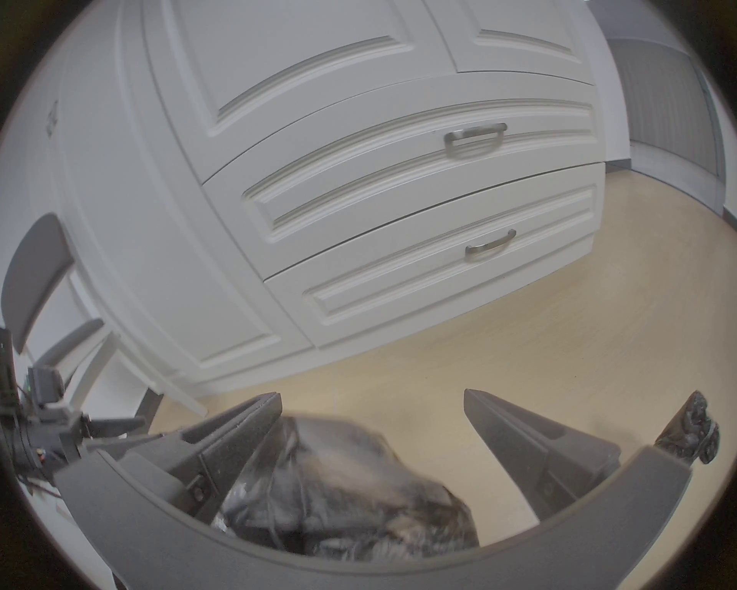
What is the distance between pixel (421, 403) and pixel (450, 349), measured point to point? I need it in centimetres. No need to be exact.
Answer: 13 centimeters
Can you tell how far pixel (380, 287) is from the camera? I need it in centimetres. No need to be exact.
Answer: 35 centimeters
So how far is pixel (380, 287) from pixel (202, 387)? I need it in centimetres. No need to be exact.
Answer: 67 centimeters
Judging from the image, how far is pixel (361, 291) from pixel (525, 193)? I need it in centimetres. No need to be exact.
Answer: 35 centimeters
How much distance separates the camera from pixel (318, 406)? I need it in centimetres. No need to be exact.
Answer: 39 centimeters
In this picture, how far from the camera is pixel (361, 291)? I need it in centimetres. No need to be exact.
Answer: 35 centimeters
